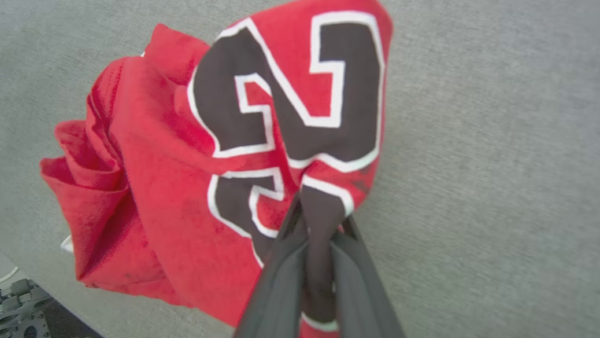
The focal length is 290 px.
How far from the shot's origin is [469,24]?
18.9cm

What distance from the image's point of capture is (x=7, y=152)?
23.7 centimetres

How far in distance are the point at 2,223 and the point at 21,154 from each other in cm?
5.6

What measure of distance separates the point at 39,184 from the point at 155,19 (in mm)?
159

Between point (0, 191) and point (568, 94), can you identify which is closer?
point (568, 94)

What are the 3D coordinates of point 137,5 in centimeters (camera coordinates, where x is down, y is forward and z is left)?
(-14.0, 25.0, 13.9)

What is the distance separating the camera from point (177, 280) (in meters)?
0.124

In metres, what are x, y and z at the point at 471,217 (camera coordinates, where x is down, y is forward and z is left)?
(0.027, 0.152, -0.096)

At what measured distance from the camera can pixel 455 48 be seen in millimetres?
184

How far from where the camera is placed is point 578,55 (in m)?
0.170

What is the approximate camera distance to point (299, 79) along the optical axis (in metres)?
0.077

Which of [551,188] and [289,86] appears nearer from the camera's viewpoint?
[289,86]

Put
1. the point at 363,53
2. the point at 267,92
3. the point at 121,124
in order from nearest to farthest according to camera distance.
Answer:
the point at 363,53
the point at 267,92
the point at 121,124

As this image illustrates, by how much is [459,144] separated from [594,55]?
4.50 inches

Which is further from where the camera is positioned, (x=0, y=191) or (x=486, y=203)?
(x=0, y=191)

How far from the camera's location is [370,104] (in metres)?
0.073

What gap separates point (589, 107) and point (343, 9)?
18.8cm

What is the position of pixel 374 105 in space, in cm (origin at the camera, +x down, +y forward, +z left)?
(-1.7, 7.4, -2.0)

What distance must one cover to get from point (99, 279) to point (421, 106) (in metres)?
0.215

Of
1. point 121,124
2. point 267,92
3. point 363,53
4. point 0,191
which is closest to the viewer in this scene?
point 363,53

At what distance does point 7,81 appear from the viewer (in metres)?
0.255

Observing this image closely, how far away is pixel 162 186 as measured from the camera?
0.121 metres

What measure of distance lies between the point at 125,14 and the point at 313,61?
0.254 metres
